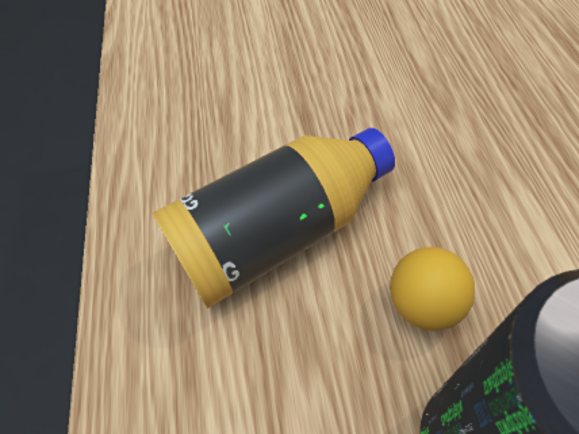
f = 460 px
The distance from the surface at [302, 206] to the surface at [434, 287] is 76 millimetres.
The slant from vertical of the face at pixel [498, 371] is 0°.
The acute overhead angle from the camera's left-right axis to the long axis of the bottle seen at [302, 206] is 32°.
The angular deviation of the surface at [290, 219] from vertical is 40°.
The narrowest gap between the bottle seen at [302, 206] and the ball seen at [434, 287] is 36 millimetres.
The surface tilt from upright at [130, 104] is 90°.
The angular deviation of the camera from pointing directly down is 33°.
